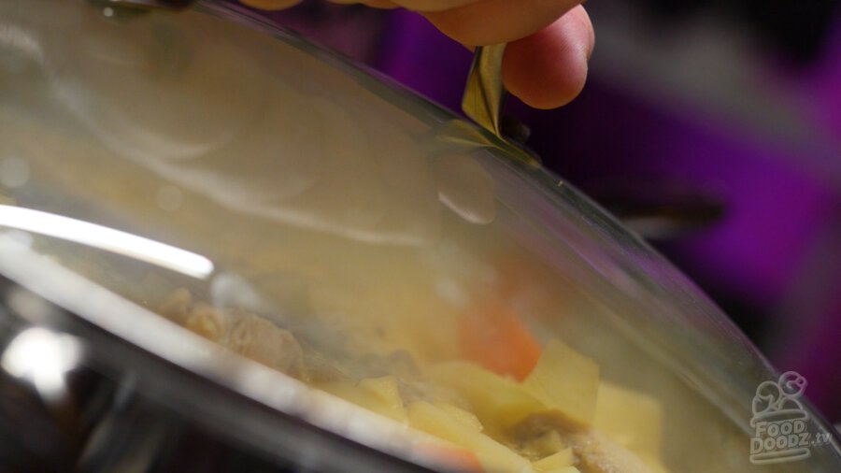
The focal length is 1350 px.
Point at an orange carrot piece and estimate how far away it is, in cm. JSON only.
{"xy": [498, 341], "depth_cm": 35.1}
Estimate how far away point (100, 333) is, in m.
0.254
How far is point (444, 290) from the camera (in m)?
0.350
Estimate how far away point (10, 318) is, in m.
0.256
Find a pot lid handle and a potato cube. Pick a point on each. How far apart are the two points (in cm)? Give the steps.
Pot lid handle: pixel (485, 89), depth ≈ 42.6 cm
Potato cube: pixel (487, 394), depth ≈ 33.4 cm
Difference in the image plane ≈ 8.6 cm
Depth difference = 42.6 − 33.4 = 9.2 cm
Straight-line distance = √(difference in the image plane² + depth difference²) = √(8.6² + 9.2²) = 12.6 cm
